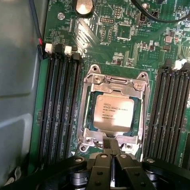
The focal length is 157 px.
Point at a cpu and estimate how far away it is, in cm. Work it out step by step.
Pixel: (113, 113)
Edge pixels: (94, 110), (132, 116)
Size in the image = sqrt((132 - 94)^2 + (116 - 110)^2) = 38 px
True size ≈ 4.3 cm
Depth = focal length * true size / size in the image = 157 * 4.3 / 38 = 17.8 cm
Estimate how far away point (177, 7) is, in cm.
17.4
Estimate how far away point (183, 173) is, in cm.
8.5
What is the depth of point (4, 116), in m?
0.130
